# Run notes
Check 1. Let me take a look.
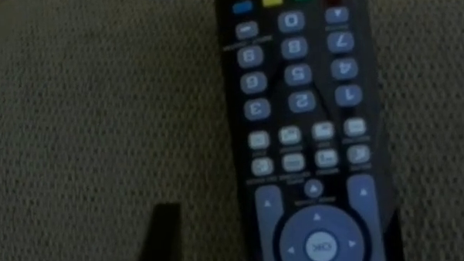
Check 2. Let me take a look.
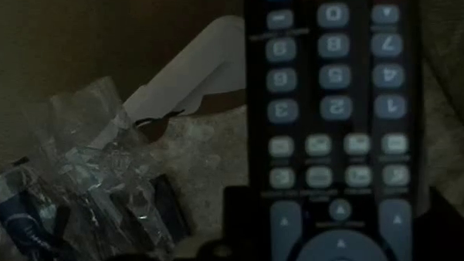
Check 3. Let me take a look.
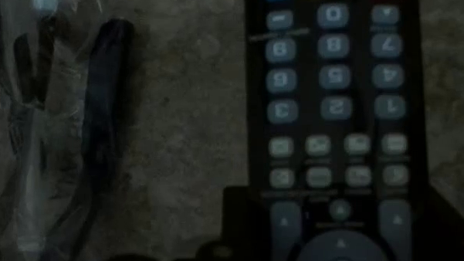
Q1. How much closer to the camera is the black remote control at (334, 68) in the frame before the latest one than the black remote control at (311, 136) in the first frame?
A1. 28 mm

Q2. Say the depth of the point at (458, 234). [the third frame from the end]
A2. 190 mm

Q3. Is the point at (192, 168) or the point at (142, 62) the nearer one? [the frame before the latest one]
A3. the point at (192, 168)

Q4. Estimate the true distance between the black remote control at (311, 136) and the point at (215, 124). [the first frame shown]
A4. 44 mm

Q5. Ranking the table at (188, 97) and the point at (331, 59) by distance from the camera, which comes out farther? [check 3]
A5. the table at (188, 97)

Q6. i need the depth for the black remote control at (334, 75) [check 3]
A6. 149 mm

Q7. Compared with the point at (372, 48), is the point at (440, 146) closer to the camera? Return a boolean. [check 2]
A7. false

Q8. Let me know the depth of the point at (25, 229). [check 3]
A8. 212 mm

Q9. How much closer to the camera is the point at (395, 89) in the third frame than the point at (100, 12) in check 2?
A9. 843 mm

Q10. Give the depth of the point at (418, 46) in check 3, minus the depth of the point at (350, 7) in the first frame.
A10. -36 mm

